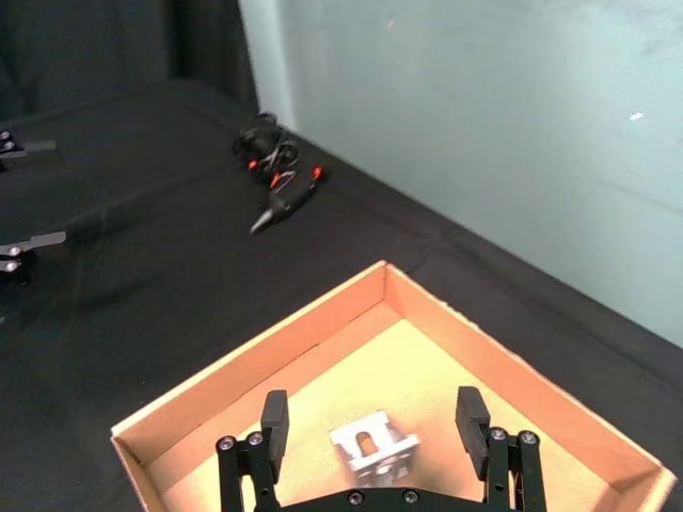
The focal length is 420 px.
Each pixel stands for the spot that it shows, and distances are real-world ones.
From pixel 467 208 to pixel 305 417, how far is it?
570mm

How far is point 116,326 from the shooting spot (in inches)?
12.46

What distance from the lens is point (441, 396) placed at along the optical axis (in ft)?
0.894

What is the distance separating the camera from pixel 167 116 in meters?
0.587

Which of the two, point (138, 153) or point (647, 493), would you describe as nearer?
point (647, 493)

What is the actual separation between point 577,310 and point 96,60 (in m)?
0.768

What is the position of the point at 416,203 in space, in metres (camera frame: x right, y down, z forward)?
(0.077, -0.054, 0.428)

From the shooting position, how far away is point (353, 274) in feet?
1.169

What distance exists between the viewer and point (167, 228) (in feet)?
1.322

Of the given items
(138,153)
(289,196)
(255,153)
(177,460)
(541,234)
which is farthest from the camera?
(541,234)

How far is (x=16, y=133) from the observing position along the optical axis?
55.7cm

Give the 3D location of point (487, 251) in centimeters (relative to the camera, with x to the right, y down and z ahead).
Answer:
(13.0, -0.5, 37.2)

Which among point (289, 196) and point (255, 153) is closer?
point (289, 196)

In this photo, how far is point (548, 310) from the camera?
12.67 inches

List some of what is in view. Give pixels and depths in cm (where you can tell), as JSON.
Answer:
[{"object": "box floor", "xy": [386, 371], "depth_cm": 28.6}, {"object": "angle iron", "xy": [372, 446]}]

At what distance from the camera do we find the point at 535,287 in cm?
33.9

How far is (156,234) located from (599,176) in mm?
539

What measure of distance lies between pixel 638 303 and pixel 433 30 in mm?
496
